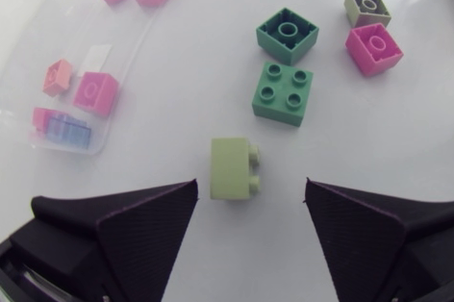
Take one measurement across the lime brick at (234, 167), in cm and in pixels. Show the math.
Physical size: about 3.1 cm
Opposite edges: (234, 138), (234, 199)
Apparent size = 199 - 138 = 61 px
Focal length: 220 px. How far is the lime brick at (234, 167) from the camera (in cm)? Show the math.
Depth = focal length * physical size / apparent size = 220 * 3.1 / 61 = 11.2 cm
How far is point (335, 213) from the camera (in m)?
0.079
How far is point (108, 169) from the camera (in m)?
0.144
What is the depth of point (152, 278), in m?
0.060
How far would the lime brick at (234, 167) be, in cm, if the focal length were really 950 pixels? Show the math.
Depth = focal length * physical size / apparent size = 950 * 3.1 / 61 = 48.3 cm
